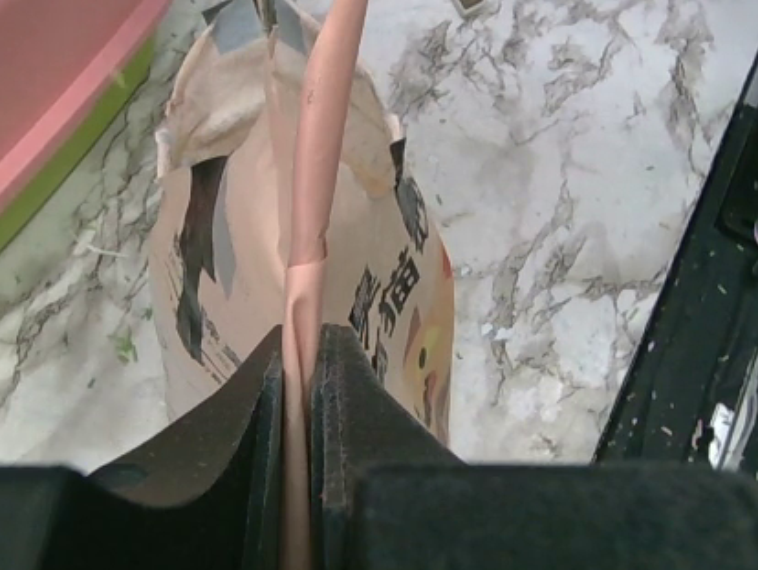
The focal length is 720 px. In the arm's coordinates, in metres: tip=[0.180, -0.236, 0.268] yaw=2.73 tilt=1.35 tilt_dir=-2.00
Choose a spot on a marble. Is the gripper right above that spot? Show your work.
Marble: pixel (566, 112)
Going straight down, the gripper lands at: (308, 340)
Offset right in the picture: about 0.179 m
Offset up in the picture: about 0.255 m
Picture right, in the arm's axes = (cos(yaw), sin(yaw)) = (cos(2.73), sin(2.73)) = (-0.916, 0.400)
Picture up, in the arm's axes = (-sin(yaw), cos(yaw)) = (-0.400, -0.916)
Move = offset right * picture right + offset up * picture up = 0.179 * (-0.916, 0.400) + 0.255 * (-0.400, -0.916) = (-0.266, -0.162) m
New position = tip + move = (0.180, -0.236) + (-0.266, -0.162) = (-0.086, -0.398) m
Length of the move = sqrt((-0.266)^2 + (-0.162)^2) = 0.311 m
Lined up (within 0.02 m)? 0.311 >= 0.02, so no
